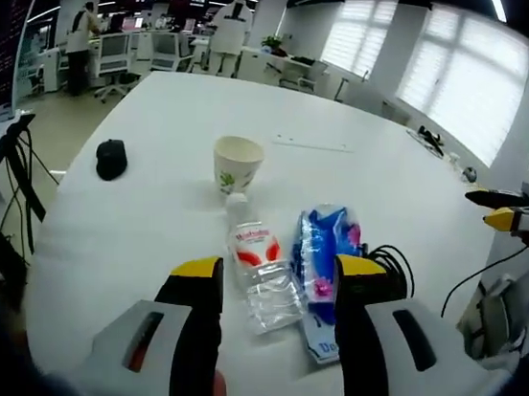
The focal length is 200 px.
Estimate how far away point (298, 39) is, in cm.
527.7
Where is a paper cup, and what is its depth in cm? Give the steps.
Position in the image: (238, 175)
Endpoints: (215, 165), (260, 165)
Size in pixels = 260 − 215 = 45 px
True size ≈ 6.3 cm
Distance = focal length × true size ÷ size in pixels = 200 × 6.3 ÷ 45 = 28.0 cm
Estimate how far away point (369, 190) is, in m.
0.460
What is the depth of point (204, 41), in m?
2.479
